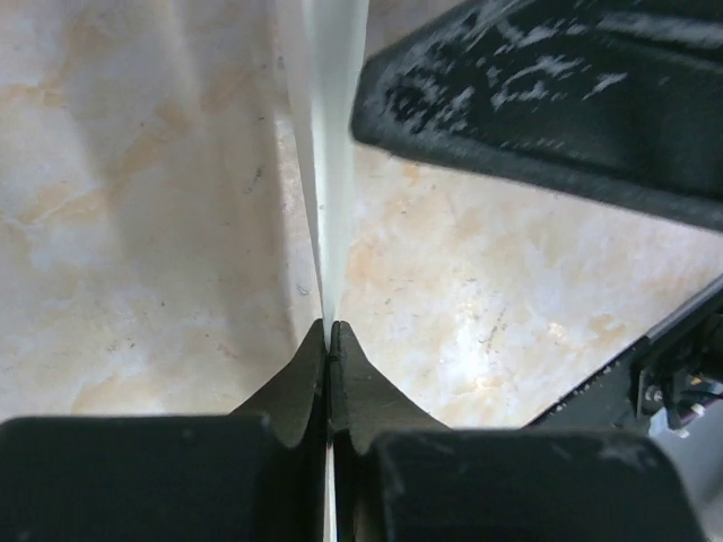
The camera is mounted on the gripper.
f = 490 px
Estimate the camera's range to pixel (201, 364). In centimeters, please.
The camera is 18.9 cm from pixel (201, 364).
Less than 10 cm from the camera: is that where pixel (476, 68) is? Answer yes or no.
yes
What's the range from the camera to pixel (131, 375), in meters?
Approximately 0.174 m.
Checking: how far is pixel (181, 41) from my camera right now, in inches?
Maybe 5.8 in.
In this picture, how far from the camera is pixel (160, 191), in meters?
It's about 0.159 m away.
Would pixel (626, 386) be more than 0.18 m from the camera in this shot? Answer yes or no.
yes
